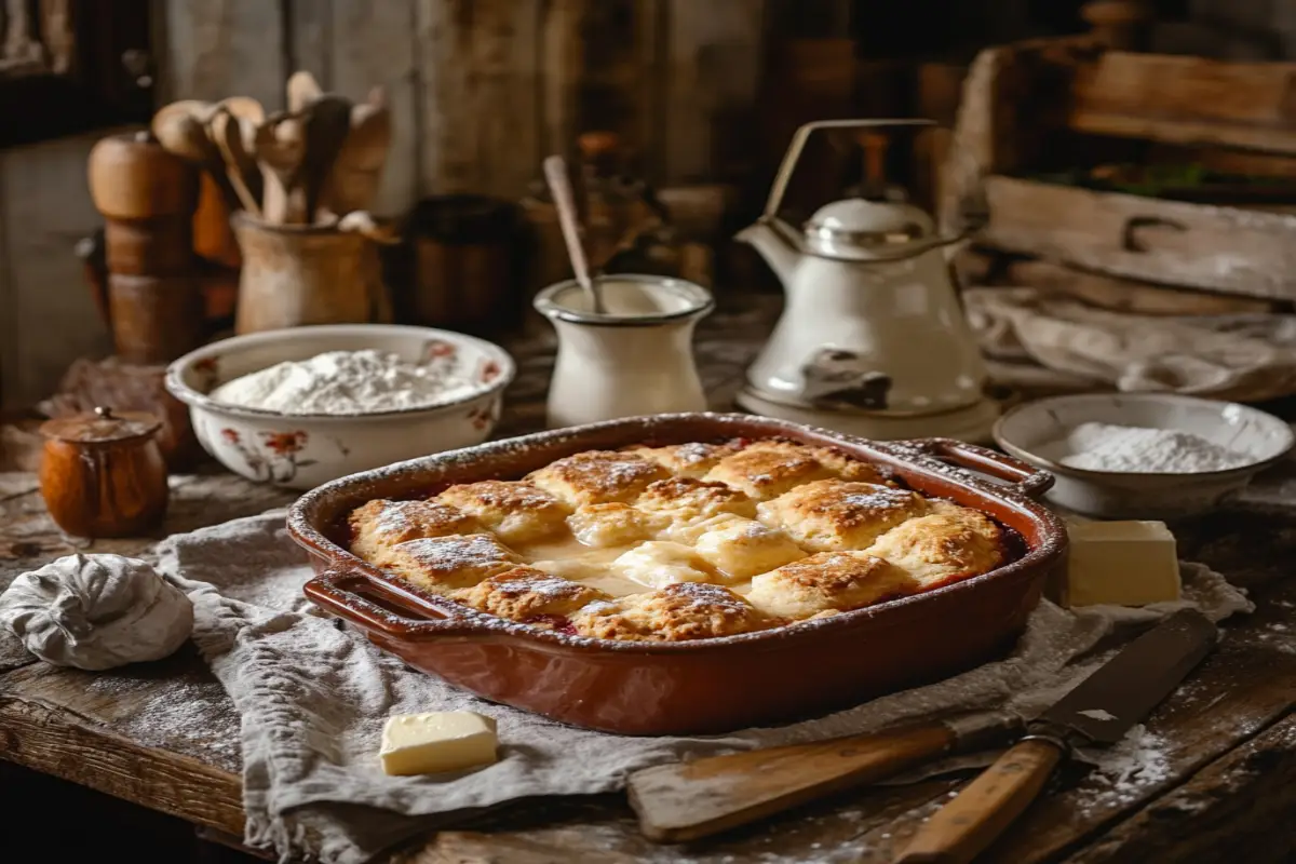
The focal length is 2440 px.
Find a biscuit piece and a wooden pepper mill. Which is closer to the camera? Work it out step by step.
Biscuit piece: pixel (670, 616), depth ≈ 112.2 cm
Wooden pepper mill: pixel (148, 246), depth ≈ 153.7 cm
Depths: 112.2 < 153.7
Closer: biscuit piece
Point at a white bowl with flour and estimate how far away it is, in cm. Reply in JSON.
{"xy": [339, 400], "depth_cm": 143.8}
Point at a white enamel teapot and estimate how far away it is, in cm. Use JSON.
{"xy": [864, 319], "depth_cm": 152.5}
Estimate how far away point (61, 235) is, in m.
1.77
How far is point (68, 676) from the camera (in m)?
1.20
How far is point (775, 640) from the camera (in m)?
1.10
